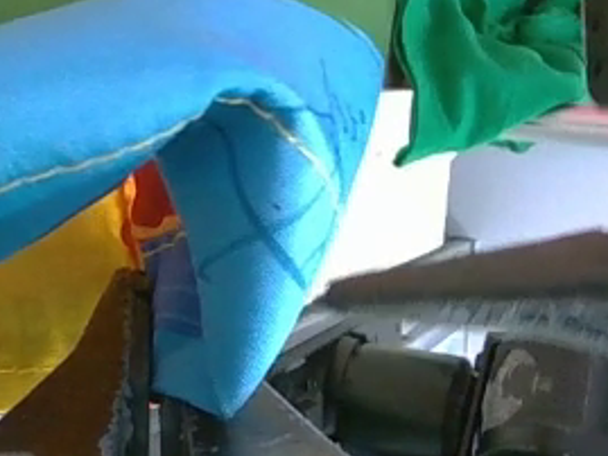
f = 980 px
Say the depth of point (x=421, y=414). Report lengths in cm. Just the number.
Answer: 46.1
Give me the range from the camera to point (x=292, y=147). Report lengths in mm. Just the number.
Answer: 99
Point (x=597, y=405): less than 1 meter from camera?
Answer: Yes
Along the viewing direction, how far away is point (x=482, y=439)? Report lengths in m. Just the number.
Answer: 0.435
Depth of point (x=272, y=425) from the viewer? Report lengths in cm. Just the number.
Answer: 8.7
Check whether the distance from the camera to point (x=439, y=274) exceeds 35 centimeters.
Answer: No
